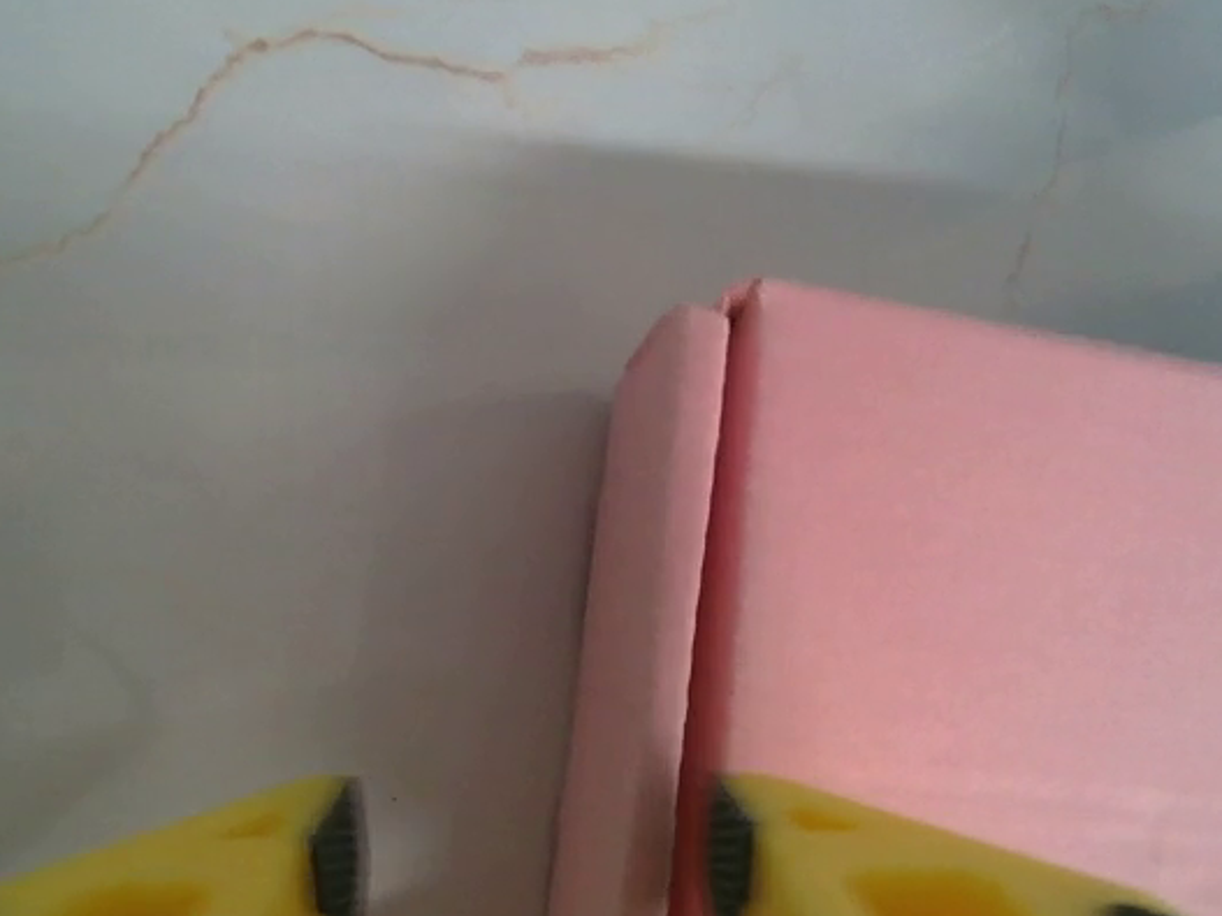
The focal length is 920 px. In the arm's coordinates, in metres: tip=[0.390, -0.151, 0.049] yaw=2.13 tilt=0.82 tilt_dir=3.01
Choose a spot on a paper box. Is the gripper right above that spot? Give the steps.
Paper box: at (982, 599)
Going straight down, the gripper lands at: (394, 778)
Gap right in the image: about 0.054 m
Gap up in the image: about 0.022 m
Image right, in the arm's axes = (cos(yaw), sin(yaw)) = (cos(2.13), sin(2.13)) = (-0.531, 0.848)
Image up, in the arm's axes = (-sin(yaw), cos(yaw)) = (-0.848, -0.531)
Move = gap right * image right + gap up * image up = 0.054 * (-0.531, 0.848) + 0.022 * (-0.848, -0.531) = (-0.047, 0.034) m
Goal = tip + move = (0.390, -0.151) + (-0.047, 0.034) = (0.343, -0.117) m
Distance to move = sqrt((-0.047)^2 + 0.034^2) = 0.058 m
Lined up (within 0.02 m)? 0.058 >= 0.02, so no
